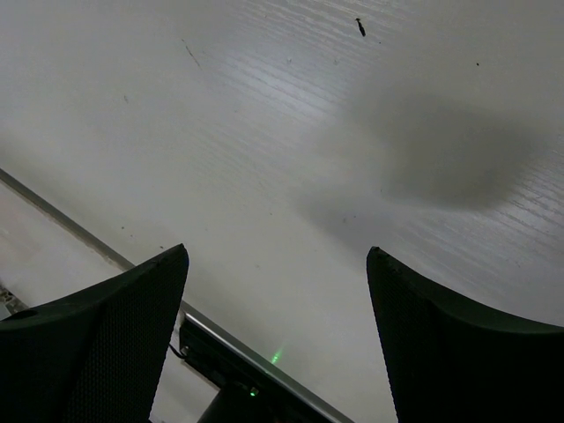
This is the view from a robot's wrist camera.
The camera sees the point at 75,337 at a depth of 2.8 inches.
The camera sees the point at 158,276 at a depth of 4.6 inches.
The camera sees the point at 481,192 at a depth of 5.5 inches.
The camera sees the point at 299,381 at a depth of 12.2 inches.
The camera sees the point at 193,239 at a depth of 10.7 inches.
The camera sees the point at 370,374 at a depth of 9.7 inches.
